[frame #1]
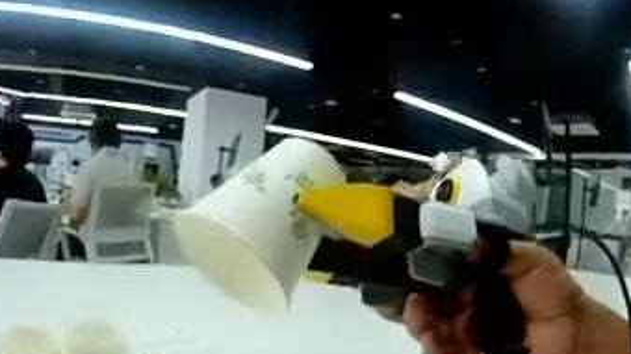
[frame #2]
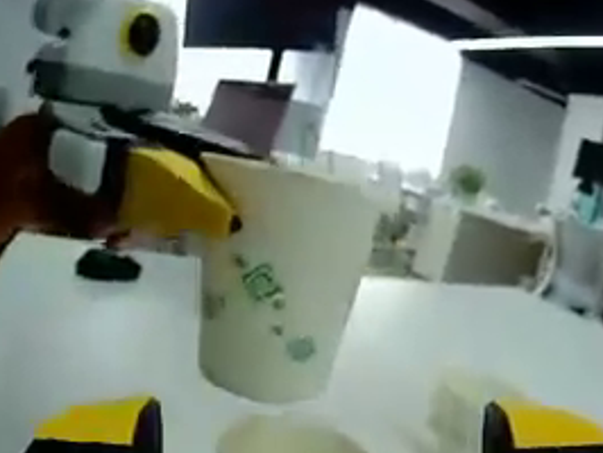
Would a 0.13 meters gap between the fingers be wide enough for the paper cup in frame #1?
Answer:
yep
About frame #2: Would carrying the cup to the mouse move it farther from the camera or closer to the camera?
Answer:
farther
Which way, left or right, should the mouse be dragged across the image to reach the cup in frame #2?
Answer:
right
